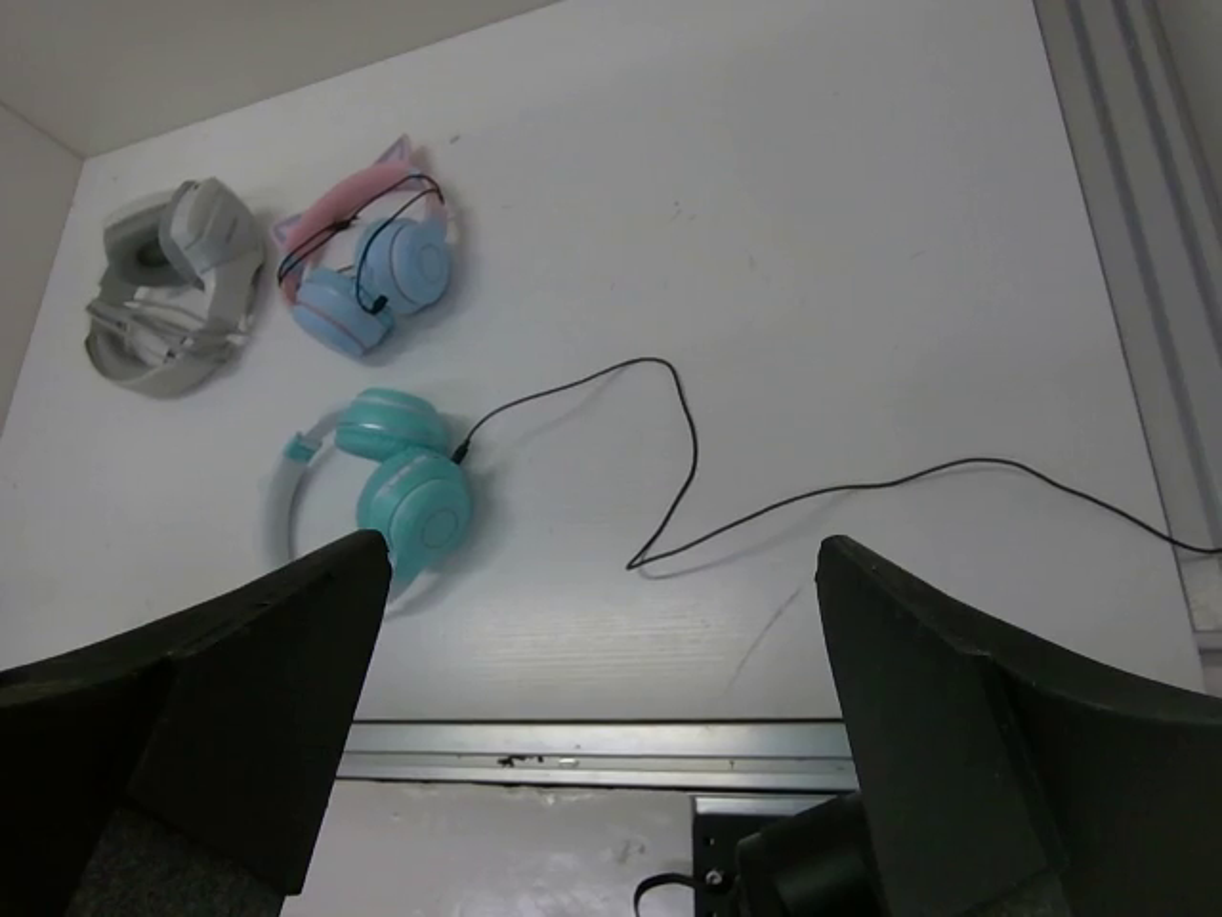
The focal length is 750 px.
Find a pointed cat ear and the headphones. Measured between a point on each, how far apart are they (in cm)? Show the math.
Pointed cat ear: pixel (401, 151), depth ~ 73.1 cm
Headphones: pixel (188, 237), depth ~ 69.9 cm
Offset in the image plane ~ 21.4 cm
Depth offset = 73.1 - 69.9 = 3.2 cm
Distance = sqrt(offset in the image plane**2 + depth offset**2) = sqrt(21.4**2 + 3.2**2) = 21.6 cm
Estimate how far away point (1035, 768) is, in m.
0.07
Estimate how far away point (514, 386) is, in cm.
62.5
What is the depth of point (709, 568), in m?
0.52
